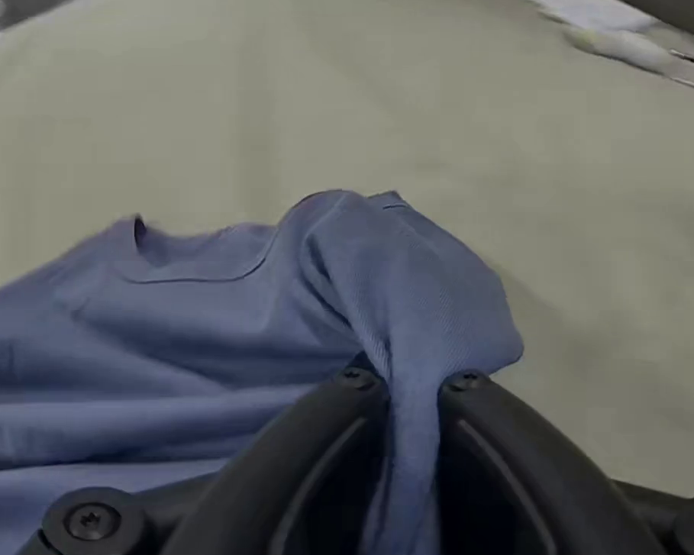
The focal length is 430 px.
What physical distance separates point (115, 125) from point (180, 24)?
0.251 meters

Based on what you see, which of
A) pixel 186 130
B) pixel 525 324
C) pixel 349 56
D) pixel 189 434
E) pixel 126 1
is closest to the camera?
pixel 189 434

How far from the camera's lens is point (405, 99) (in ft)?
1.243

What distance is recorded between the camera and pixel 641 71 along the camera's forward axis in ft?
1.359

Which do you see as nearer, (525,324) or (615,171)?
(525,324)

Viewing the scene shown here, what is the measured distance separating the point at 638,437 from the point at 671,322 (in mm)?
86

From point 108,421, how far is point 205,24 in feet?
1.772

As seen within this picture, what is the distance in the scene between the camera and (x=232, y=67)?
429 millimetres

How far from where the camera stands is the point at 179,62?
44.3 cm

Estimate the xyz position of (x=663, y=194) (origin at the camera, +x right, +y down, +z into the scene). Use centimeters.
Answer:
(26.5, -5.7, 29.4)

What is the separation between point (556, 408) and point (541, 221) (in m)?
0.138

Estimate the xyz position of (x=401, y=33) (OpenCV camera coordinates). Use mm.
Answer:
(61, -295, 467)

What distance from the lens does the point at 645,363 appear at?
21.8cm

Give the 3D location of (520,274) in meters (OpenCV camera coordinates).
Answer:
(0.109, 0.001, 0.263)

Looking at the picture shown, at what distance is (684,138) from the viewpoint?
0.335 metres

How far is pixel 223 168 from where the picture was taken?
331 millimetres

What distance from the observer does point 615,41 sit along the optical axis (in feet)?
1.390

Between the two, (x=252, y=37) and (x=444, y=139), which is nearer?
(x=444, y=139)

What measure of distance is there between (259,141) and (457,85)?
208 millimetres

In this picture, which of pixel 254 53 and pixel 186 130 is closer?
pixel 186 130

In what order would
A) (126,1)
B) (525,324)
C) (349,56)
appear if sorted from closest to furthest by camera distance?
(525,324) < (349,56) < (126,1)

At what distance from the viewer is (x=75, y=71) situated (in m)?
0.450

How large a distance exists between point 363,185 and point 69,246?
22.7 cm
